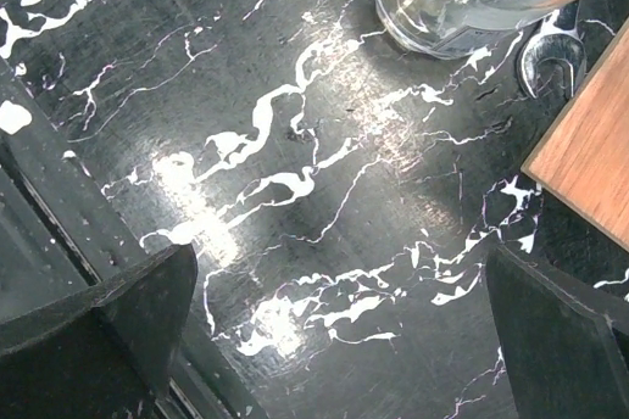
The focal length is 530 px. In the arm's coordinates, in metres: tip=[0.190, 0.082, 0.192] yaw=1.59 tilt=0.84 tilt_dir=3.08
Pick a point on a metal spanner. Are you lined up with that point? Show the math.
Metal spanner: at (552, 45)
Where the gripper would land, going straight down: (314, 205)
Gap right in the image ≈ 0.152 m
Gap up in the image ≈ 0.100 m
Image right, in the arm's axes = (cos(yaw), sin(yaw)) = (cos(1.59), sin(1.59)) = (-0.019, 1.000)
Image up, in the arm's axes = (-sin(yaw), cos(yaw)) = (-1.000, -0.019)
Move = gap right · image right + gap up · image up = 0.152 · (-0.019, 1.000) + 0.100 · (-1.000, -0.019) = (-0.103, 0.150) m
New position = tip + move = (0.190, 0.082) + (-0.103, 0.150) = (0.087, 0.232) m
Distance to move = √((-0.103)² + 0.150²) = 0.182 m
Lined up (within 0.02 m)? 0.182 ≥ 0.02, so no
